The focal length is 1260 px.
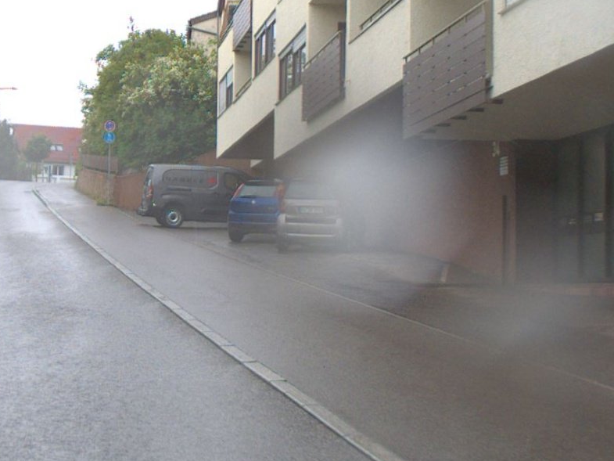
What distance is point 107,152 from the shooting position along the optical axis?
61337mm

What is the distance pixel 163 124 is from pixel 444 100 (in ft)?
98.1

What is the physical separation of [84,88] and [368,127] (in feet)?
103

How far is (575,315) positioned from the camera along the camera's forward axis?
15788 mm

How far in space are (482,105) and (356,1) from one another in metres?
8.60

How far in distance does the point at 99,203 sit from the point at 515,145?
31269 mm

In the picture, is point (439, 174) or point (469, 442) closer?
point (469, 442)

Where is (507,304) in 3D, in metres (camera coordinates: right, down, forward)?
(2.58, 0.92, 16.83)

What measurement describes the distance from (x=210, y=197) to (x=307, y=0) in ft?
31.0

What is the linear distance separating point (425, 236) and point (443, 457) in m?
18.8

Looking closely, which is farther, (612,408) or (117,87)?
(117,87)

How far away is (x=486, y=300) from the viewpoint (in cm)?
1753

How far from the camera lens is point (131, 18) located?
60316mm

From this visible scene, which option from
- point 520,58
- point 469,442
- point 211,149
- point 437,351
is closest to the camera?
point 469,442

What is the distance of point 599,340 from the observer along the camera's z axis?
12805mm

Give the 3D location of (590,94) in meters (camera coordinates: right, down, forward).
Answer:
(3.54, -1.63, 16.21)

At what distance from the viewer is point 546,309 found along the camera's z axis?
53.1 feet

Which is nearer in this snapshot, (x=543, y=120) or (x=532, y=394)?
(x=532, y=394)

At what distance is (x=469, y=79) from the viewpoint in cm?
1742

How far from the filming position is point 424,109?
2054cm

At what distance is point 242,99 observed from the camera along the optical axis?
1599 inches

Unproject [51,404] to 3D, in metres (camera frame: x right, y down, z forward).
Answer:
(-1.80, 1.17, 8.82)

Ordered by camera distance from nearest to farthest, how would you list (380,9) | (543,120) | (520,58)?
1. (520,58)
2. (543,120)
3. (380,9)
